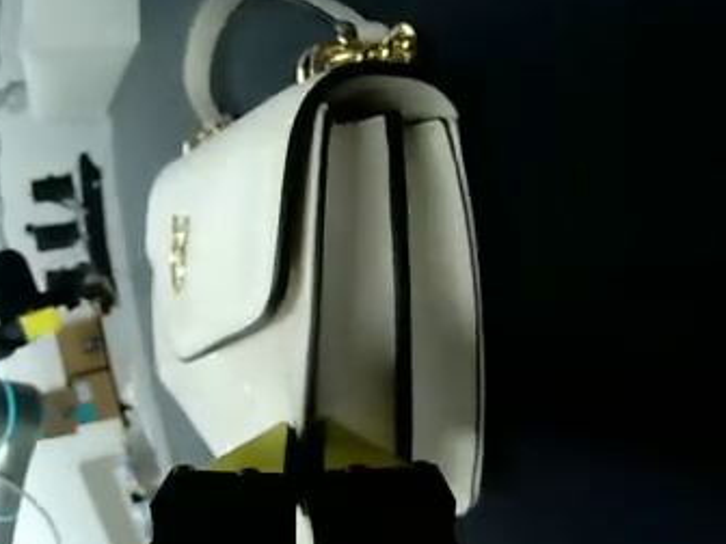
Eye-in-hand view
**Question:** From the camera, how far is point (312, 29) (inches)? Answer in a sentence.
**Answer:** Along the camera's viewing axis, point (312, 29) is 7.0 in out.

**Question:** From the camera, how far is point (536, 5) (inches)? Answer in a sentence.
**Answer:** Along the camera's viewing axis, point (536, 5) is 3.9 in out.

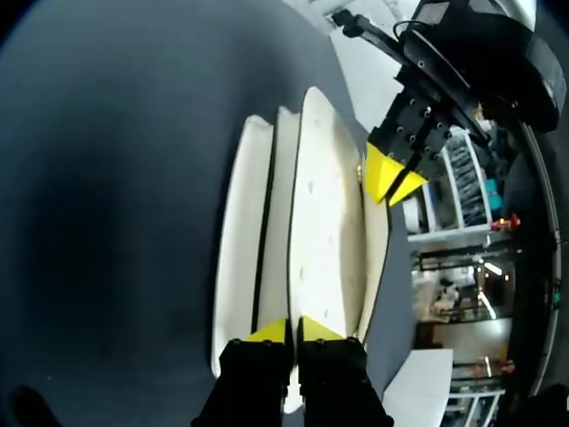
**Question:** From the camera, how far is the bag located at (318, 205) (inches)? Answer in a sentence.
**Answer:** Along the camera's viewing axis, the bag located at (318, 205) is 5.3 in out.

**Question:** From the camera, how far is point (144, 76) (inches)? Answer in a sentence.
**Answer:** Along the camera's viewing axis, point (144, 76) is 4.6 in out.

